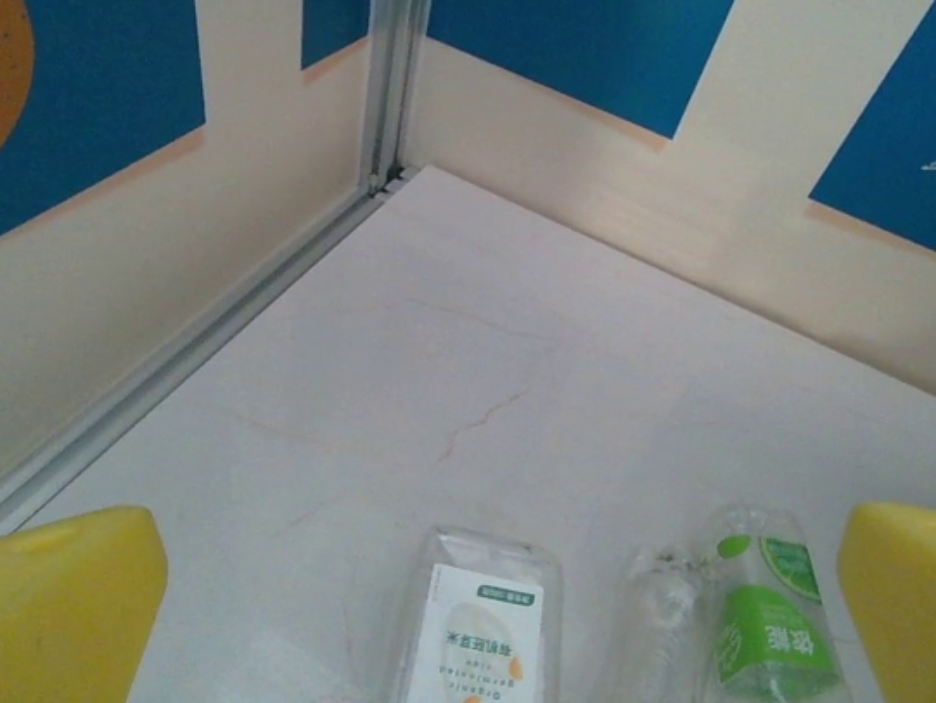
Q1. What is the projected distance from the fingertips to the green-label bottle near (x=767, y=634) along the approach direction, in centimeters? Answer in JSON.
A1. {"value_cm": 18.0}

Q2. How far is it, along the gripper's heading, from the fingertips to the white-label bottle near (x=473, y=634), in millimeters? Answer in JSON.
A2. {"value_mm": 159}

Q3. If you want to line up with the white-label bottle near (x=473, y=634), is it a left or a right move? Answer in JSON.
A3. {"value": "left"}

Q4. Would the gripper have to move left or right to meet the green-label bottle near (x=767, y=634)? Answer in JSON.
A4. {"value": "right"}

